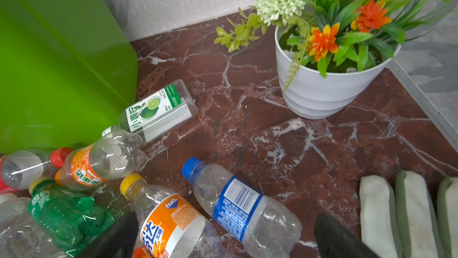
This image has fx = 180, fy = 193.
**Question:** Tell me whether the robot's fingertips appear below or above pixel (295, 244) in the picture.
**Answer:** Above.

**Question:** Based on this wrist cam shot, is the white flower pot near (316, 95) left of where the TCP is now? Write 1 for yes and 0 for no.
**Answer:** 0

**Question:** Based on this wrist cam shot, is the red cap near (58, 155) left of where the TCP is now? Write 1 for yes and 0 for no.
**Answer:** 1

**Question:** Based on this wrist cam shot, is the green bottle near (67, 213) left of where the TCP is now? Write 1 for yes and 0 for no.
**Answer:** 1

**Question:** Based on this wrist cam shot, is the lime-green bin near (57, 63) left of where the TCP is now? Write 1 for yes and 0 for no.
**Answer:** 1

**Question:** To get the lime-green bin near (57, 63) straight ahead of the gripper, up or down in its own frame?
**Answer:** Up.

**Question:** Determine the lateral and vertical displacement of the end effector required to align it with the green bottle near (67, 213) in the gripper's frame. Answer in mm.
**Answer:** Left by 189mm, then down by 110mm.

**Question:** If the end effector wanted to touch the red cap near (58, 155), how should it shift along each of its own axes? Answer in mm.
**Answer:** Left by 265mm, then down by 95mm, then forward by 176mm.

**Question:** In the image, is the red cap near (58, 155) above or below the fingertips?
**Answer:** Above.

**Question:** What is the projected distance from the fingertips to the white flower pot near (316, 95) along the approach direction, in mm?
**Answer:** About 140mm.

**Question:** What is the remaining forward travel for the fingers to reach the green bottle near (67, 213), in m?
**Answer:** About 0.088m.

